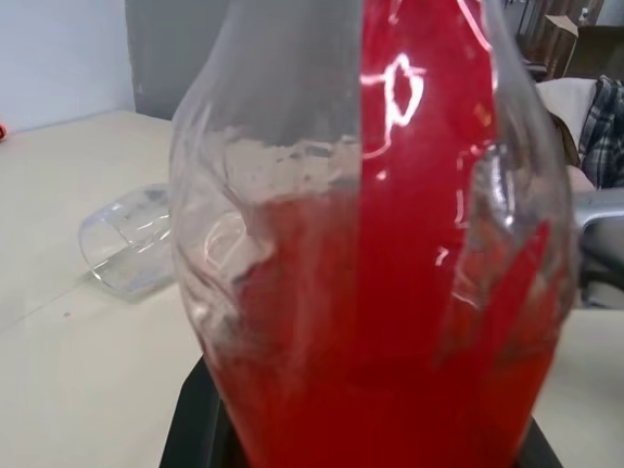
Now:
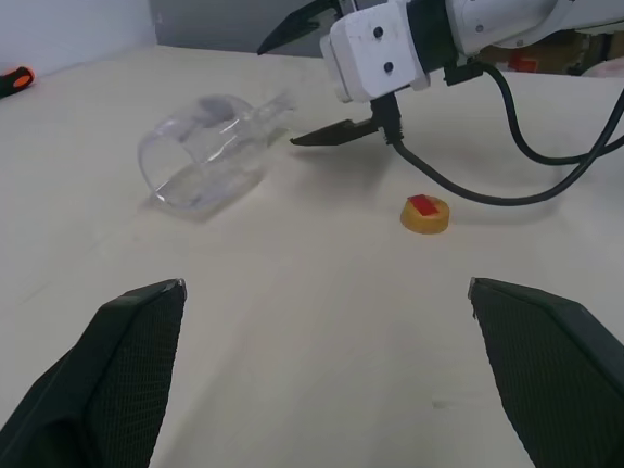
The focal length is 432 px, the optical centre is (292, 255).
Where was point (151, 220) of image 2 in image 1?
[85, 297]
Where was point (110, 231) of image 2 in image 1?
[41, 305]
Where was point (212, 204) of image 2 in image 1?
[148, 286]
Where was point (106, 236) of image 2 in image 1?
[36, 310]
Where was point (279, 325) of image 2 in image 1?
hidden
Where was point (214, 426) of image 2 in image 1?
out of view
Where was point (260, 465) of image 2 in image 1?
out of view
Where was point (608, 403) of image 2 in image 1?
on the gripper
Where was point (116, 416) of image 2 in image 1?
on the gripper
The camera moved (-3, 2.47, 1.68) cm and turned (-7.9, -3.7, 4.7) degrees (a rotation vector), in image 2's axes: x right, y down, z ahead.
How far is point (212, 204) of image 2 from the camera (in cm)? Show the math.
Same point in image 1: (148, 286)
Lens distortion: small
With the camera's turn undone = (148, 286) rotated by (7.9, 3.7, -4.7) degrees = (179, 237)
Shift in x = 179 - 212 = -33 px
Pixels from centre = 179 - 292 = -113 px
Depth = (focal length × move right - pixels from centre × move ahead) / shift = (432 × (-3) - (-113) × 1.68) / (-33) = (-1296 - (-189.84)) / (-33) = -1106.16 / (-33) = 33.5 cm
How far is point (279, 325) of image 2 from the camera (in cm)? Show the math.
Same point in image 1: hidden, so can't triangulate
Depth ≈ 23.5 cm
